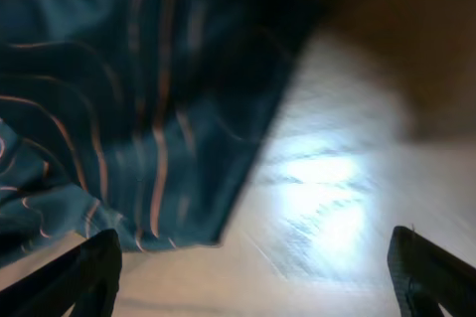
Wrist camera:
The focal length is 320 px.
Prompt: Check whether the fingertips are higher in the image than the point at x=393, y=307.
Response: yes

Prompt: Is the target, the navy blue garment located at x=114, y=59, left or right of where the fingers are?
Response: left

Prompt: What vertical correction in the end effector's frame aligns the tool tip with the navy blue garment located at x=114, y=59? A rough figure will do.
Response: up: 4 centimeters

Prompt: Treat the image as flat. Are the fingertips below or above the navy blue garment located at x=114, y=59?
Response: below

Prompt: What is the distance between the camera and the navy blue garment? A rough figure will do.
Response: 14 centimeters

